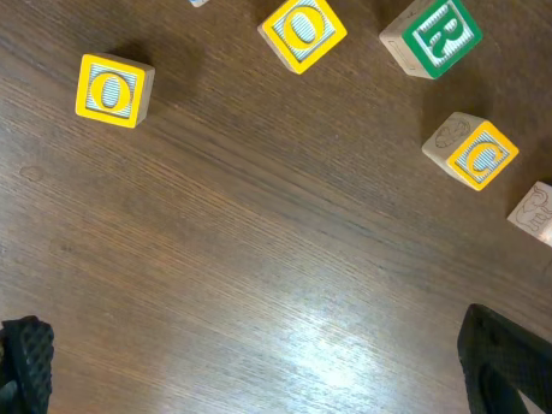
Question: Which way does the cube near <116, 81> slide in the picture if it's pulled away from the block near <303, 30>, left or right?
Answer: left

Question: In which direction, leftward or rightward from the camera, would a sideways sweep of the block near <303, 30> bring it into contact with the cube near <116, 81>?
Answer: leftward

